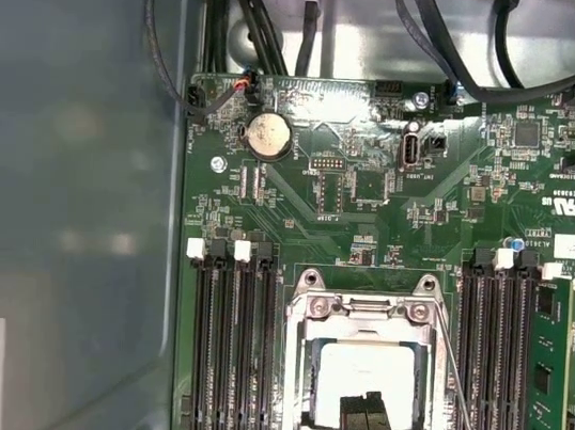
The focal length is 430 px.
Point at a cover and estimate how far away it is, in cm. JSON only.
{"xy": [296, 355], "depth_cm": 19.8}
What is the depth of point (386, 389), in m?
0.191
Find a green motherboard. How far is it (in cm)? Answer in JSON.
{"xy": [373, 194], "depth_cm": 20.2}
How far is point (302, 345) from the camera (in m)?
0.195
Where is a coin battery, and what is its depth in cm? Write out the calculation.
Pixel: (268, 133)
Opposite edges: (256, 117), (282, 154)
Size in the image = sqrt((282 - 256)^2 + (154 - 117)^2) = 45 px
True size ≈ 2.1 cm
Depth = focal length * true size / size in the image = 430 * 2.1 / 45 = 20.1 cm
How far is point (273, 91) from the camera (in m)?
0.202
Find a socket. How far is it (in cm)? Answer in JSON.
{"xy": [305, 289], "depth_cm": 19.9}
